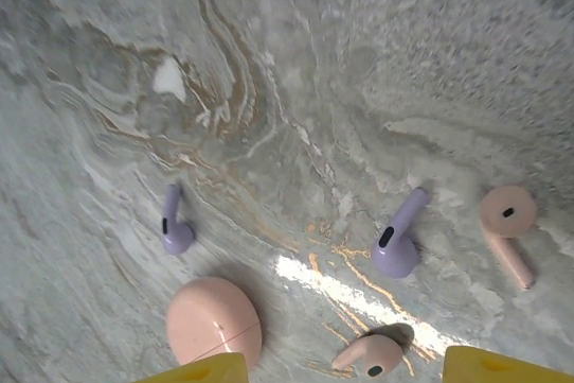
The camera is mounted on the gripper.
Starting your eye at the lavender earbud at pixel (177, 234) in the image and moving it to the pale pink earbud at pixel (379, 351), does your gaze move left or right? right
Counting the lavender earbud at pixel (177, 234) and the pale pink earbud at pixel (379, 351), how many lie further right in the image than the pale pink earbud at pixel (379, 351): one or none? none
